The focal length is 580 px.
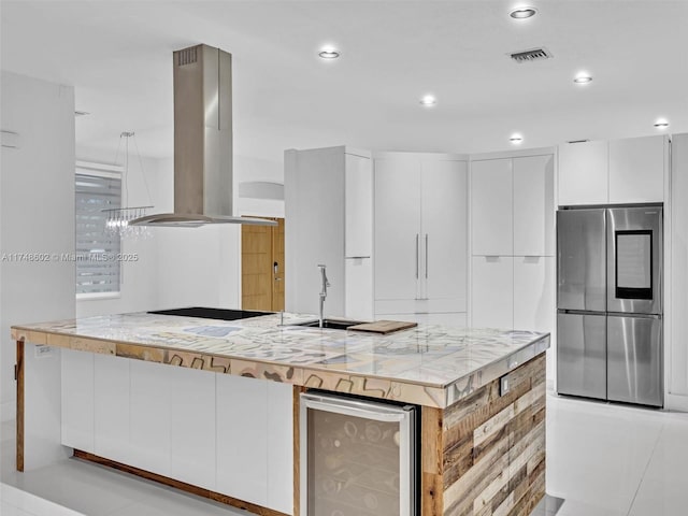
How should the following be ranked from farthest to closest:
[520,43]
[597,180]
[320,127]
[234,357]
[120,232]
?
[120,232], [320,127], [597,180], [520,43], [234,357]

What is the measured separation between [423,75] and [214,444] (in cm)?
291

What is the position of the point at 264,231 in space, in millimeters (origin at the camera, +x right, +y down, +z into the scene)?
(-1163, -388, 8500)

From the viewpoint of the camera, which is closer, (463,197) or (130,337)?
(130,337)

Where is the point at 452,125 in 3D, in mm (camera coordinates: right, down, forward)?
(1108, -1362, 5922)

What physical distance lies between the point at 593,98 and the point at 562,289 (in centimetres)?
165

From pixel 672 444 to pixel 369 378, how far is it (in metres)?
2.91

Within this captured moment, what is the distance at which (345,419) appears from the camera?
2260mm

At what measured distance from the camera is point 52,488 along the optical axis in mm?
3180

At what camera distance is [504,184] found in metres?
5.44

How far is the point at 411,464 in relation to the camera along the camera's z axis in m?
2.07

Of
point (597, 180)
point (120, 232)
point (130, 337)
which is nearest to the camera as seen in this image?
point (130, 337)

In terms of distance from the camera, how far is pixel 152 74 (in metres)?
4.24

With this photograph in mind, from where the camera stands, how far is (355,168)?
5.38m

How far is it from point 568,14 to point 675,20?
638 mm

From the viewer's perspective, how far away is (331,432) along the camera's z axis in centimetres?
230

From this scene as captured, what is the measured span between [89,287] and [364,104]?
14.6 ft

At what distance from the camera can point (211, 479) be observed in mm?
2938

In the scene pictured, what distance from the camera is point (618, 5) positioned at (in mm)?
2992

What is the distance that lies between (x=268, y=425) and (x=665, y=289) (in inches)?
144

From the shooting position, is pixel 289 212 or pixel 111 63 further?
pixel 289 212

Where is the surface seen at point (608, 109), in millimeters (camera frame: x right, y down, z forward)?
(2393, -1345, 5215)

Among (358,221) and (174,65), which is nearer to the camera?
(174,65)
